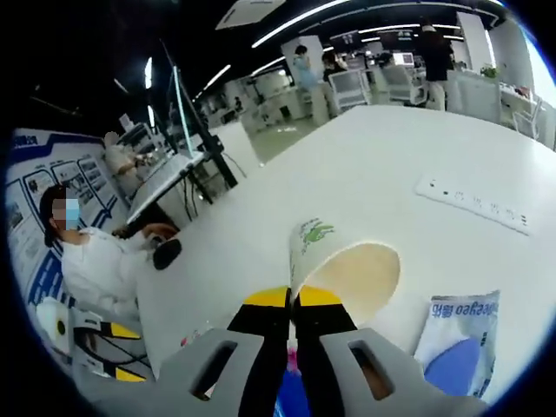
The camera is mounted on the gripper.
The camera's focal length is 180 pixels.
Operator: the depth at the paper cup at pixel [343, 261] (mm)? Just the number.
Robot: 137
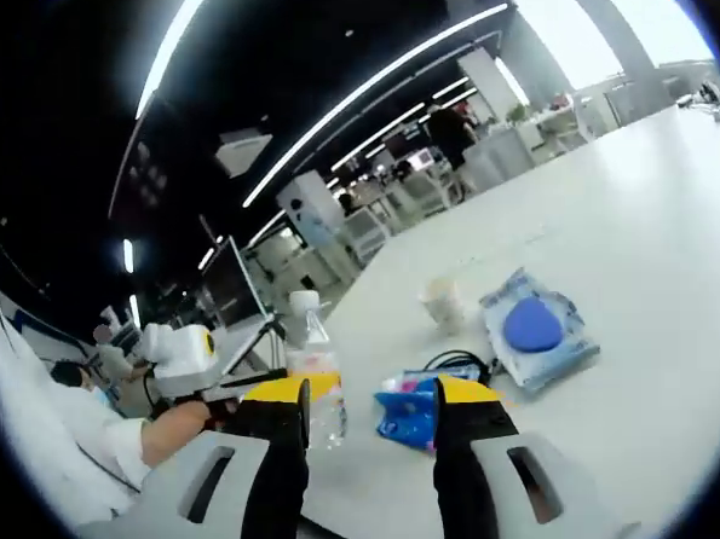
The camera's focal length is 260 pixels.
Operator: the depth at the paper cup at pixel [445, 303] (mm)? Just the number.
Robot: 374
